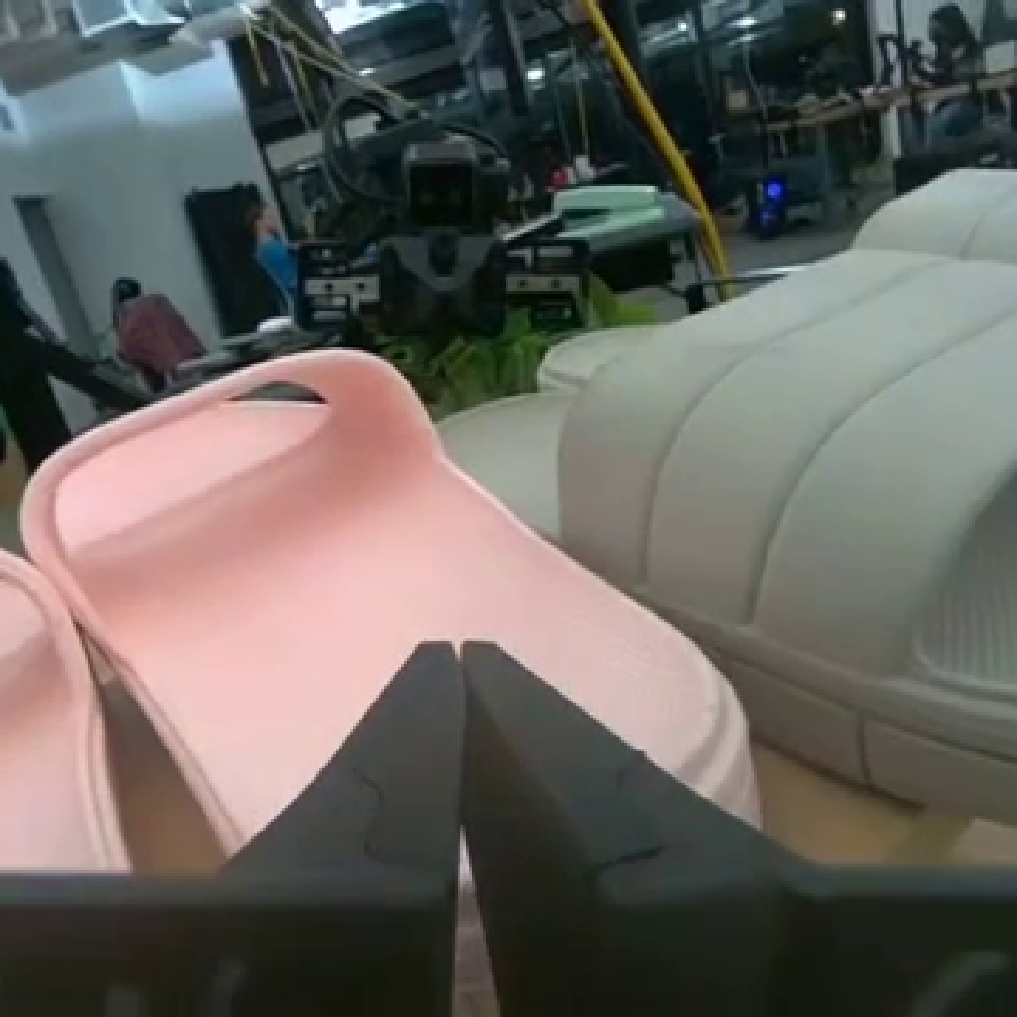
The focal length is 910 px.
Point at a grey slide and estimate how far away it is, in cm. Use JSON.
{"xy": [936, 492], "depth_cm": 12.3}
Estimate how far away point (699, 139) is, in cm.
382.1
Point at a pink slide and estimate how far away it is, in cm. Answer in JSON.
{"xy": [264, 538], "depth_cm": 21.4}
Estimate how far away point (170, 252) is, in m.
4.146
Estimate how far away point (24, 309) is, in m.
0.747
